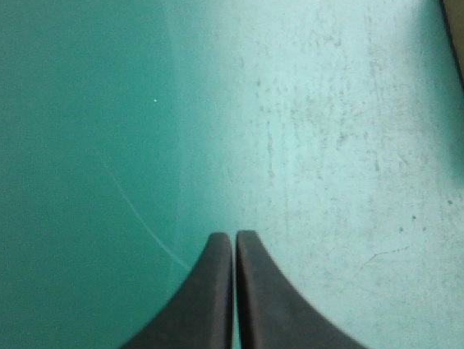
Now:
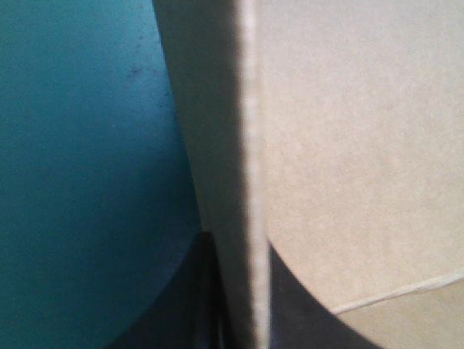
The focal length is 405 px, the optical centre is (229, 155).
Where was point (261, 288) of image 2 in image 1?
moved
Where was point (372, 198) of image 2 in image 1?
out of view
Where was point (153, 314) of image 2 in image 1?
on the gripper
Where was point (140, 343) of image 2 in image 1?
on the gripper
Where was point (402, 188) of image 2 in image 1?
out of view
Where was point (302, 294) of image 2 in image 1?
on the gripper
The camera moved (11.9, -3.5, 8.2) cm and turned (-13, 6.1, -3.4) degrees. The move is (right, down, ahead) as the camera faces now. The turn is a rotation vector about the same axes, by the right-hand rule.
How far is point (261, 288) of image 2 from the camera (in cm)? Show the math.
In image 1: it moved, so can't triangulate
Depth by eye ≈ 7.4 cm
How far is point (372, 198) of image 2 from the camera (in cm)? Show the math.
In image 1: out of view, so can't triangulate
Depth by eye ≈ 24.2 cm
